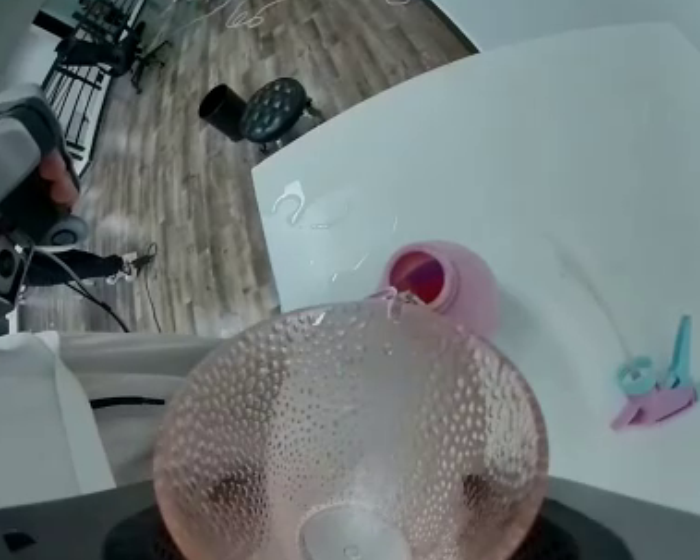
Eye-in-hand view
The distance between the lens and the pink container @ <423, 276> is 10.7 centimeters.
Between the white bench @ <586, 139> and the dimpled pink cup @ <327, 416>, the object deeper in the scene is the white bench.
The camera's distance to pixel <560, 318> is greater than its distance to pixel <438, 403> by 12.5 centimeters.
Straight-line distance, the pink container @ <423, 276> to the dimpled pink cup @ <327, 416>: 6.3 centimeters.
